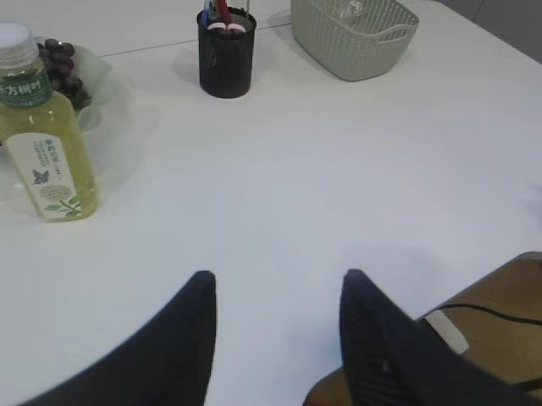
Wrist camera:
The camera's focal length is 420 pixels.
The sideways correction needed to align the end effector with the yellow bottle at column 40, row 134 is 0.204m left.
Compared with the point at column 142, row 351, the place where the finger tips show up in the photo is higher.
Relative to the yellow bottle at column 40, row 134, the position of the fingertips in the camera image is lower.
